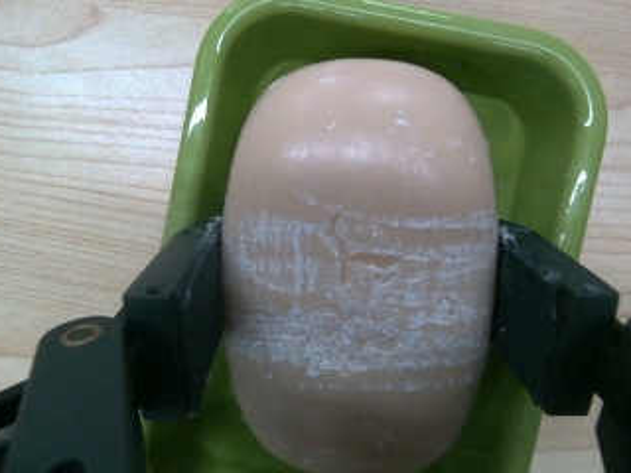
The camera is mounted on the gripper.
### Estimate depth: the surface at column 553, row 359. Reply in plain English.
The surface at column 553, row 359 sits 6.7 cm from the camera.

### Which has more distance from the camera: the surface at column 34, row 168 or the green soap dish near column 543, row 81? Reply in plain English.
Between the green soap dish near column 543, row 81 and the surface at column 34, row 168, the more distant from the lens is the surface at column 34, row 168.

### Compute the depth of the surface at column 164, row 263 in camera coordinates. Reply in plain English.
The estimated depth of the surface at column 164, row 263 from the camera is 7.3 cm.

